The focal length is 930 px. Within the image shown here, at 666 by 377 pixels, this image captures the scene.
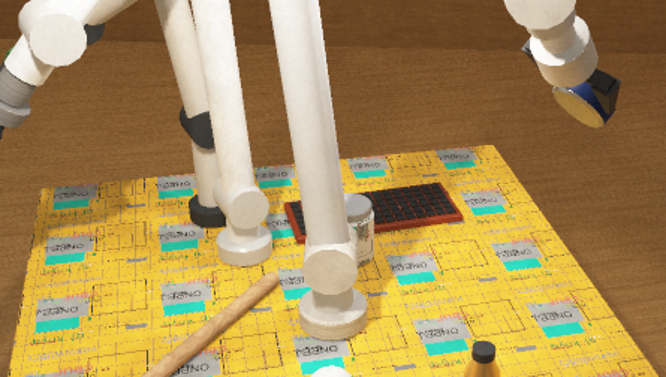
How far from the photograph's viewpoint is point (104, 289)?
152.0 centimetres

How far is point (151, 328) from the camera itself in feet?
4.679

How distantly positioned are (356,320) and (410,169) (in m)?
0.537

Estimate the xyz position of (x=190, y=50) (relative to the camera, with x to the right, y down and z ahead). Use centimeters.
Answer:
(-22.3, -21.8, 152.5)

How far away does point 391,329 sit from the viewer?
1.400 meters

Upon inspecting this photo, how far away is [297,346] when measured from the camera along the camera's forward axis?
1375 millimetres

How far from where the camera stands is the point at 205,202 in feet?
5.467

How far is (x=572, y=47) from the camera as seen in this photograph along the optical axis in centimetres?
110.5

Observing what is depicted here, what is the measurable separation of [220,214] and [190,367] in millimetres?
378

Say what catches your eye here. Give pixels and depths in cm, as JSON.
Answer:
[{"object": "hammer", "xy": [178, 356], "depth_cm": 133.0}]

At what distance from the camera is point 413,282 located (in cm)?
150.8

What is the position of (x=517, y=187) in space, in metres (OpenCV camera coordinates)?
(0.353, -0.002, 1.774)

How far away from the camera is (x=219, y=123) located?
1.454 m
